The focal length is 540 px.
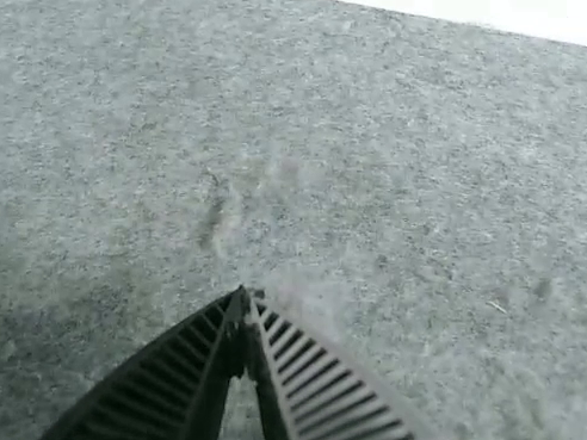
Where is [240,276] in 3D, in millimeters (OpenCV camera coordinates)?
(-22, 23, 219)

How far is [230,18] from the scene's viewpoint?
0.338 meters

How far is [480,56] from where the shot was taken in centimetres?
33.8

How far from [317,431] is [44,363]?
0.138 m

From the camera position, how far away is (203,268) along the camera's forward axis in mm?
219

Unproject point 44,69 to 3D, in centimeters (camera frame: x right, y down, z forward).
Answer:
(-13.5, -8.2, 28.8)

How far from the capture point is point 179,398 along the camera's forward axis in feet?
0.308

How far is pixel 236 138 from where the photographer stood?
0.271 meters

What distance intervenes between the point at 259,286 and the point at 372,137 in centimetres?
10.9

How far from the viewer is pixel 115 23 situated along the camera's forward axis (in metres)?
0.322

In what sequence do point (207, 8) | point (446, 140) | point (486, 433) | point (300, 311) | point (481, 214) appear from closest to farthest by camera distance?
1. point (486, 433)
2. point (300, 311)
3. point (481, 214)
4. point (446, 140)
5. point (207, 8)

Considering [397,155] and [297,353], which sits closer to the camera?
[297,353]

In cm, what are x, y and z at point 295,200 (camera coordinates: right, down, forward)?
(0.1, -0.9, 24.8)

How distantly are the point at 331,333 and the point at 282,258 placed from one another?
0.128ft

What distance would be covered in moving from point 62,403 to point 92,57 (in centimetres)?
19.8

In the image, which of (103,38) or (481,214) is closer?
(481,214)

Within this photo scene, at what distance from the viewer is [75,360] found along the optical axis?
0.189 metres

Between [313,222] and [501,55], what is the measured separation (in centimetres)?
18.5

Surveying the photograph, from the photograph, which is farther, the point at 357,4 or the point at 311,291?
the point at 357,4

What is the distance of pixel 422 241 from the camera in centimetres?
24.1

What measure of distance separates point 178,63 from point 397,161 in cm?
13.5

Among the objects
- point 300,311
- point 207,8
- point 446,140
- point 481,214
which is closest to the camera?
point 300,311

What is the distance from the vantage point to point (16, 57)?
29.2cm
